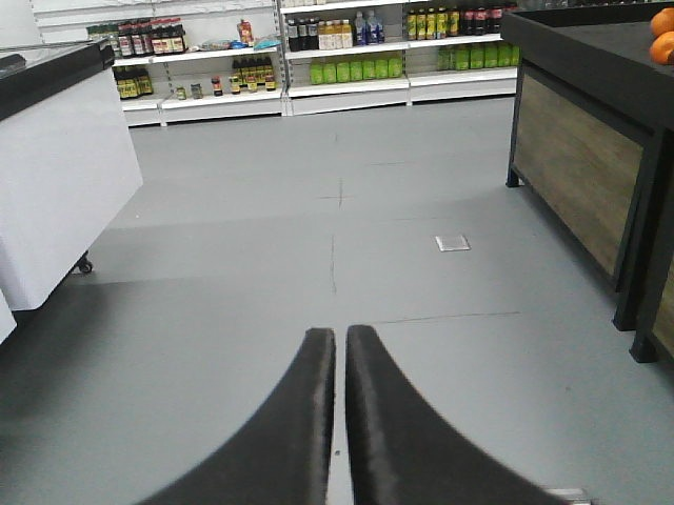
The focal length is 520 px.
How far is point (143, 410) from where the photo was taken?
4.610 ft

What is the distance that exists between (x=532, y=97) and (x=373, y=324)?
3.797 ft

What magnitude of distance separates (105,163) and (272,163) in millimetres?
1440

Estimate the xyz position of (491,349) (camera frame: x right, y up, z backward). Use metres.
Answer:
(0.448, -0.323, -1.497)

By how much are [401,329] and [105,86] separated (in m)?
1.23

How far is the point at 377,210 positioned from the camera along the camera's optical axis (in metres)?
2.38

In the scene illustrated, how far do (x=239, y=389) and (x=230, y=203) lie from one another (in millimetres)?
1313

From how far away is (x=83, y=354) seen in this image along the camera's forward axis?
5.379 feet

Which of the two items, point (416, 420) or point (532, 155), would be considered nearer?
point (416, 420)

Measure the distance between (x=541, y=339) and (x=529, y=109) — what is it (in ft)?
3.46

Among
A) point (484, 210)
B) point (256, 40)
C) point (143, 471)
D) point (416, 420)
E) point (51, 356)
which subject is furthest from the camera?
point (256, 40)

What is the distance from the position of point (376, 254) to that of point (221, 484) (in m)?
1.98

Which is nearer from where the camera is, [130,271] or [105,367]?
[105,367]

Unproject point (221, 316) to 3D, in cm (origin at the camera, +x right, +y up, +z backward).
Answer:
(-37.7, -26.7, -175.4)

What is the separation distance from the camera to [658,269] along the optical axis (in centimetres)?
125.5

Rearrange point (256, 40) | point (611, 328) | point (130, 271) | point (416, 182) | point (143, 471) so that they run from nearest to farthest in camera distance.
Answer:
1. point (143, 471)
2. point (611, 328)
3. point (130, 271)
4. point (416, 182)
5. point (256, 40)

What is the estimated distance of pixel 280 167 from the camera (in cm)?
298.2

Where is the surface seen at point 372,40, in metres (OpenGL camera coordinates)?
(0.280, 1.456, -3.881)

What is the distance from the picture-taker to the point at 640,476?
3.635 feet

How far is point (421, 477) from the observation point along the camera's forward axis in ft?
0.21

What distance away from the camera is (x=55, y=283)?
1.36 m

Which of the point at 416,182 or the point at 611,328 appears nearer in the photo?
the point at 611,328

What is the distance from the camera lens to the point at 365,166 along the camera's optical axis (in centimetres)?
288.5
